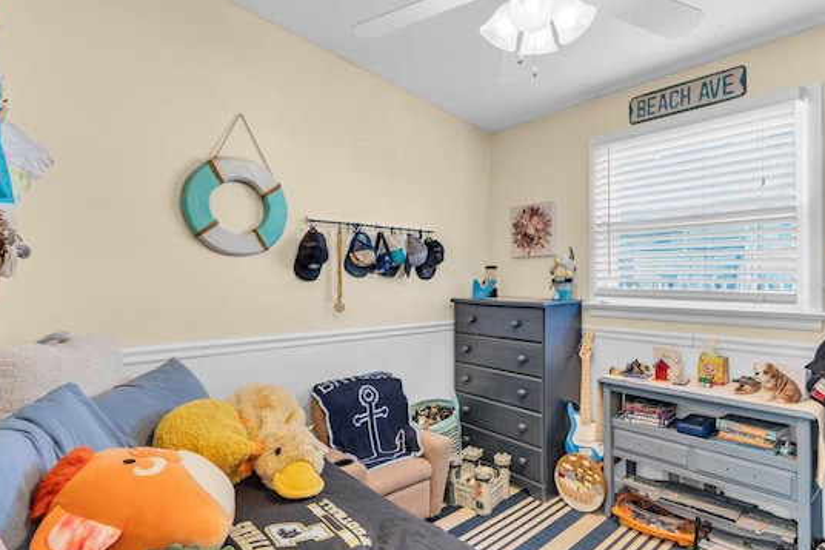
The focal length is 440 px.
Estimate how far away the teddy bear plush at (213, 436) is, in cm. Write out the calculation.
Endpoints: (166, 413), (259, 456)
Real span ≈ 32.8 cm
Apparent span = sqrt((259 - 166)^2 + (456 - 413)^2) = 102 px
Distance from the camera = focal length * real span / apparent span = 440 * 32.8 / 102 = 141.5 cm
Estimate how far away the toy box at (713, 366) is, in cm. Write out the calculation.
Endpoints: (711, 351), (711, 386)
Real span ≈ 17.6 cm
Apparent span = 386 - 351 = 35 px
Distance from the camera = focal length * real span / apparent span = 440 * 17.6 / 35 = 221.3 cm
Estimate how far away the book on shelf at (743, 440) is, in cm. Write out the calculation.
Endpoints: (716, 433), (777, 446)
Real span ≈ 28.9 cm
Apparent span = sqrt((777 - 716)^2 + (446 - 433)^2) = 62 px
Distance from the camera = focal length * real span / apparent span = 440 * 28.9 / 62 = 205.1 cm
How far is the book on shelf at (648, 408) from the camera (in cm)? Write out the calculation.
Endpoints: (622, 404), (676, 409)
Real span ≈ 29.6 cm
Apparent span = sqrt((676 - 622)^2 + (409 - 404)^2) = 54 px
Distance from the camera = focal length * real span / apparent span = 440 * 29.6 / 54 = 241.2 cm
